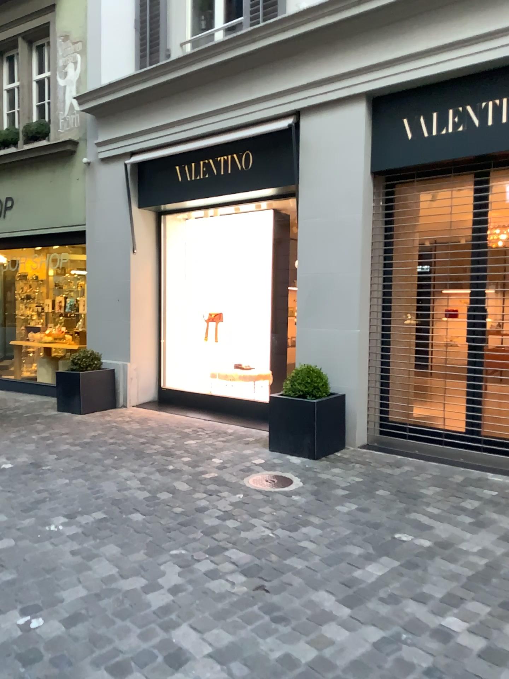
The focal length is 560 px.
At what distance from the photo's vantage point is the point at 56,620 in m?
2.33

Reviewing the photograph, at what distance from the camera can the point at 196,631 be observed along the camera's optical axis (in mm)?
2250

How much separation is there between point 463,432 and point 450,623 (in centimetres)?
264

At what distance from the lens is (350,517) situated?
341 cm

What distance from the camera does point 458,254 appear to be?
469 cm

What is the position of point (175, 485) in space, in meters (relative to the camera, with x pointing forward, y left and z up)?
(4.02, 0.56, -1.10)

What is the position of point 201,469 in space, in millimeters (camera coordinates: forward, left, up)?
(4402, 407, -1077)

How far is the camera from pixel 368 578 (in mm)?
2660

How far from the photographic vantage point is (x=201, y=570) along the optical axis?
2.74m

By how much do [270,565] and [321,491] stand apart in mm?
1164

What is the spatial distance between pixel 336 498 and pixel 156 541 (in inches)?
50.0

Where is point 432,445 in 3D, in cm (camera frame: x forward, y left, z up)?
(479, -153, -97)

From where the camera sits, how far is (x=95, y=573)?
2.73 meters

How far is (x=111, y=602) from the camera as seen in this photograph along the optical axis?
2465mm

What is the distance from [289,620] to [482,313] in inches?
121

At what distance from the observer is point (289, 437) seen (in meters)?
4.88
